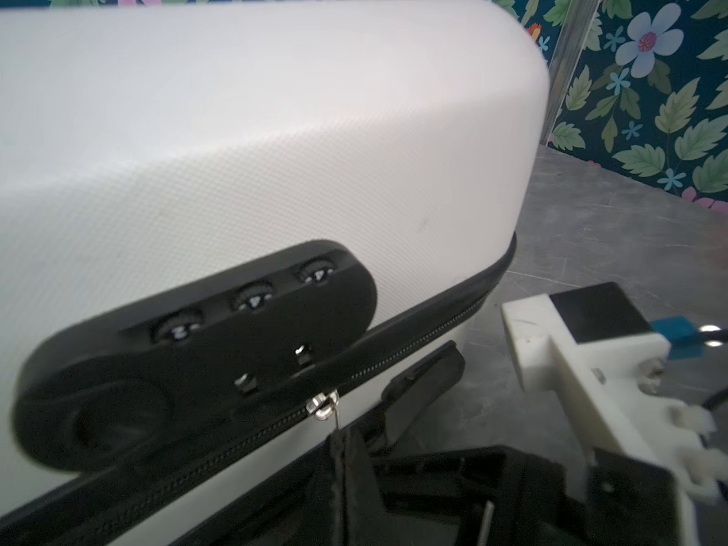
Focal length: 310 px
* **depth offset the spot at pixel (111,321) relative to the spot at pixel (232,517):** -0.06 m
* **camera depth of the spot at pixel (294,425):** 0.11 m
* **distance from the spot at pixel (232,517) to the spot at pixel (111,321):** 0.10 m
